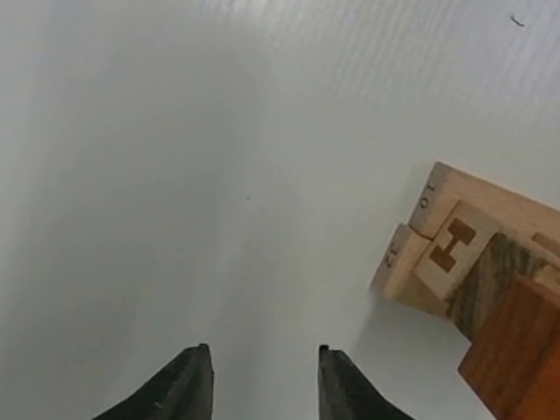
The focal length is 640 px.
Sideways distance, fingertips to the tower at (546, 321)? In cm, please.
It's 6.4 centimeters right.
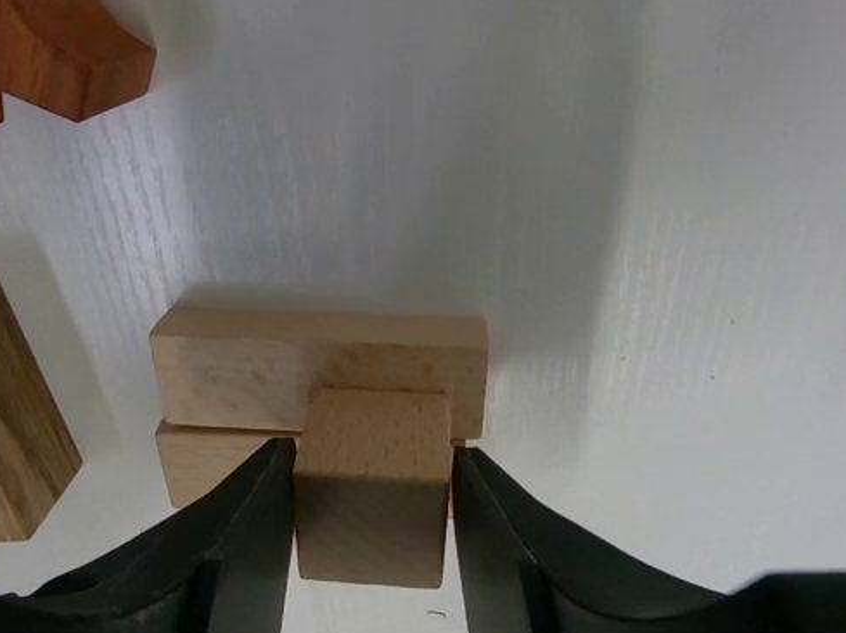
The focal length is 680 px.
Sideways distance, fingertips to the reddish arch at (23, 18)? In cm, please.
It's 5.3 centimeters left.
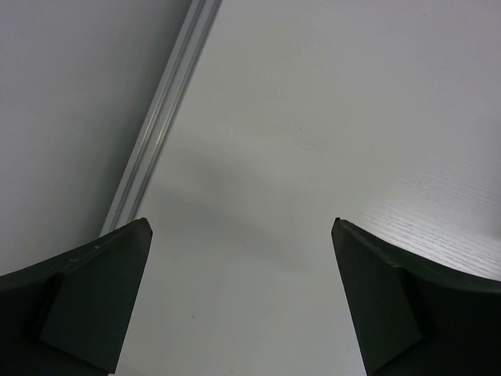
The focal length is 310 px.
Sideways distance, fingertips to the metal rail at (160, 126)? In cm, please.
It's 10.6 centimeters left.
